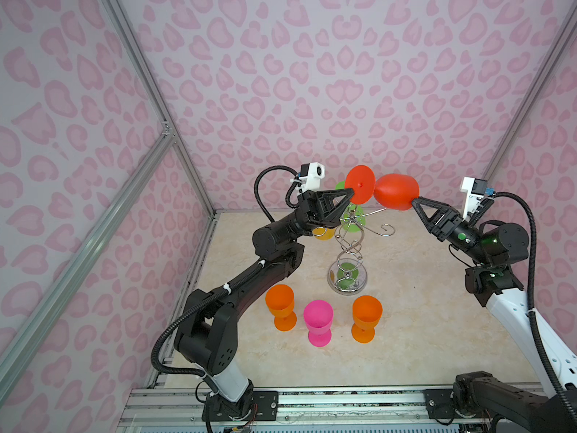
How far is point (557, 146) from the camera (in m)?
0.814
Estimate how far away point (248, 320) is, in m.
0.910
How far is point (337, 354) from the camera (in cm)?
84.0
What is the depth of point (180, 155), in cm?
101.0
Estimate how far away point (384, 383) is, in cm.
79.3
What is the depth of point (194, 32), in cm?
75.7
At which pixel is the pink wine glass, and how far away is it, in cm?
(319, 323), 73.0 cm
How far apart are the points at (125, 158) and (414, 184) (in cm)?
78.6
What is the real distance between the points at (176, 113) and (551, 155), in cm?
121.0
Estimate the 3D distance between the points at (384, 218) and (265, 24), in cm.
80.6
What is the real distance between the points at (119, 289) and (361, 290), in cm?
72.8
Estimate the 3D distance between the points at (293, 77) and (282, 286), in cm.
64.6
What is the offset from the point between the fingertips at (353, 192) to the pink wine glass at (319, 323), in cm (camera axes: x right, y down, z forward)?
-7.3, 32.3, 19.0
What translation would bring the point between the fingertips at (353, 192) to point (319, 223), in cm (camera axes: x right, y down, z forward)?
-6.8, 6.1, 3.4
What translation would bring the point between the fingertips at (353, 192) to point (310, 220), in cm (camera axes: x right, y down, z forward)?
-8.5, 5.5, 0.1
